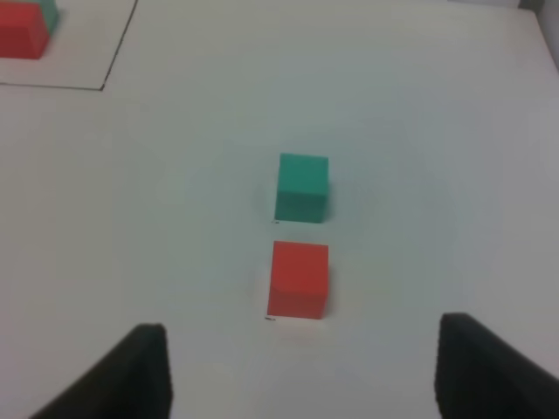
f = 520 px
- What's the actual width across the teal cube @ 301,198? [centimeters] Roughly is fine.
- 4 centimeters
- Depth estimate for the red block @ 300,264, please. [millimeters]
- 372 millimeters
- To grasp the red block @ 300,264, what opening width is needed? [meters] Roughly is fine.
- 0.04 meters
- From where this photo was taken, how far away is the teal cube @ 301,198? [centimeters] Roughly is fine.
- 42 centimeters
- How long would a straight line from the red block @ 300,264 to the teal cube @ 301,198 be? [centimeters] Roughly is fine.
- 7 centimeters
